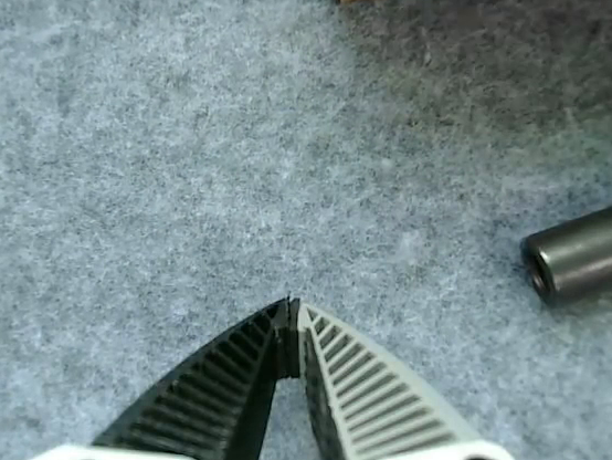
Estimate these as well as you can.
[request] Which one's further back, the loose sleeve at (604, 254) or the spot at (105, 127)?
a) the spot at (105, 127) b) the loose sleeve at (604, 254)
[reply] a)
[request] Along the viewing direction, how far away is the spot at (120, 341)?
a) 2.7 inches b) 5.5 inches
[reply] b)
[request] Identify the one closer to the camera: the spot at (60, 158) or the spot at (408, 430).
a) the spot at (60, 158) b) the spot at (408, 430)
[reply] b)
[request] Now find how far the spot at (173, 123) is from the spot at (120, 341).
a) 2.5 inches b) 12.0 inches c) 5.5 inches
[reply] a)
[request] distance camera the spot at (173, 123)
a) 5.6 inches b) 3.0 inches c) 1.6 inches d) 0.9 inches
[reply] a)
